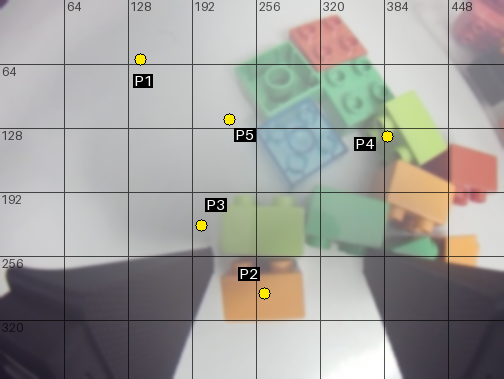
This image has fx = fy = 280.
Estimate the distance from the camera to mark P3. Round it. The depth of mark P3 is 14 cm.
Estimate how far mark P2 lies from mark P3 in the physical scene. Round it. A straight line from mark P3 to mark P2 would be 5 cm long.
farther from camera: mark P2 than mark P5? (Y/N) N
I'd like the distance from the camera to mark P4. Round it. The picture puts mark P4 at a depth of 11 cm.
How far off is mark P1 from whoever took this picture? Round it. From the lens, mark P1 is about 16 cm away.
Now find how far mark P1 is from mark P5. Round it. The distance separating mark P5 and mark P1 is roughly 8 cm.
